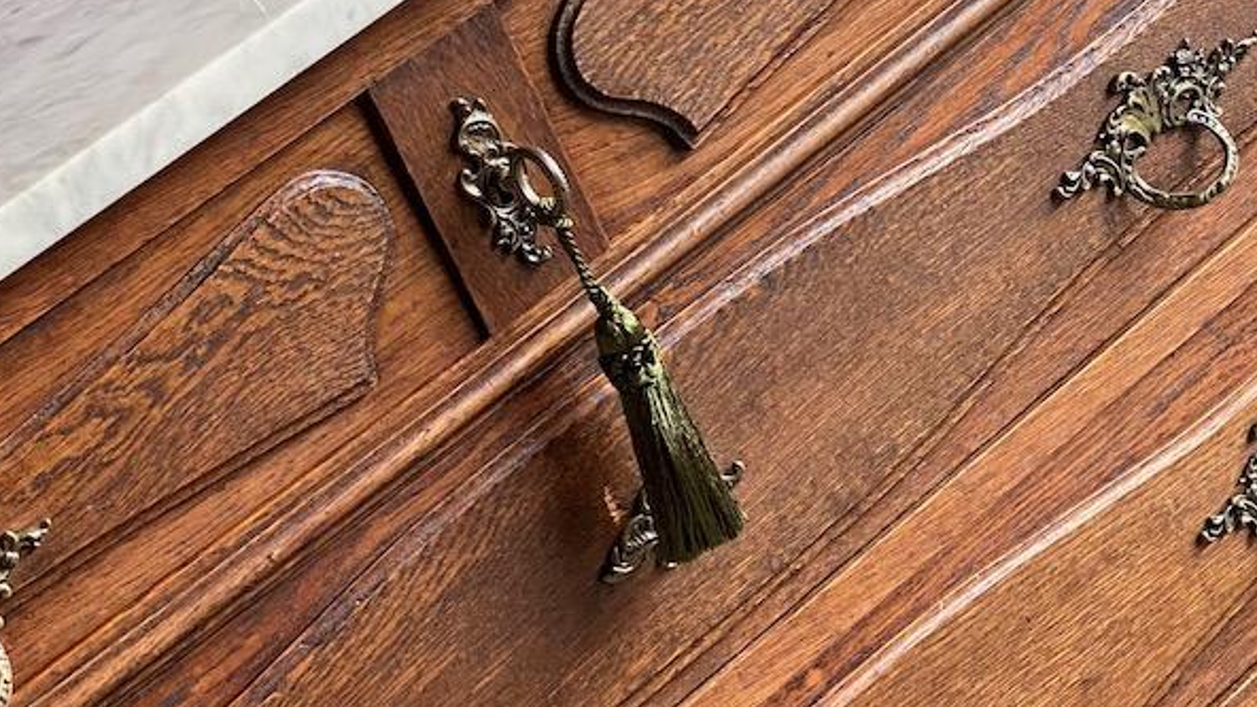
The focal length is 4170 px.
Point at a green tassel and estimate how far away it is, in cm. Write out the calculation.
Position in the image: (663, 436)
Edge pixels: (582, 270), (708, 550)
Apparent span = √((708 − 582)² + (550 − 270)²) = 307 px
Actual span ≈ 10.9 cm
Depth = focal length × actual span / apparent span = 4170 × 10.9 / 307 = 148.1 cm
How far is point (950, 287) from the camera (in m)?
1.60
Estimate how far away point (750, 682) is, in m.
1.57
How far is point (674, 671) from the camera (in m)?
1.55
